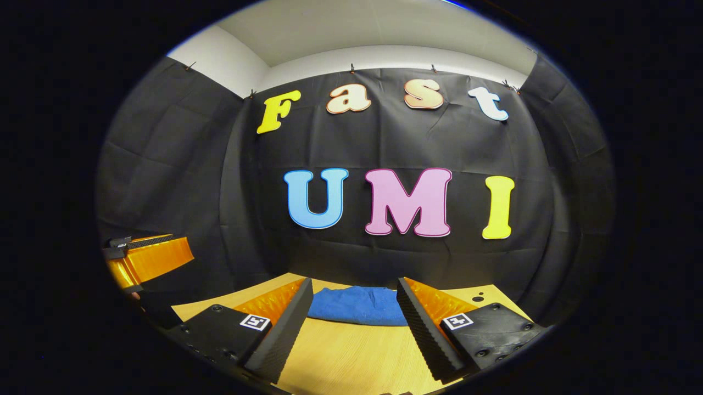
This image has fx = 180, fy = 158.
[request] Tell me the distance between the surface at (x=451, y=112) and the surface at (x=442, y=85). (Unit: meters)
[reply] ~0.211 meters
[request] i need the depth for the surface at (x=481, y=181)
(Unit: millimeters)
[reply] It's roughly 603 millimeters from the lens.
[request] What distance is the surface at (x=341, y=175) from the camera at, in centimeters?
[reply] Roughly 78.2 centimeters.
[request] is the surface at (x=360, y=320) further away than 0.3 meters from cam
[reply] Yes.
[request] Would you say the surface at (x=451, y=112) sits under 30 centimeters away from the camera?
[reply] No.
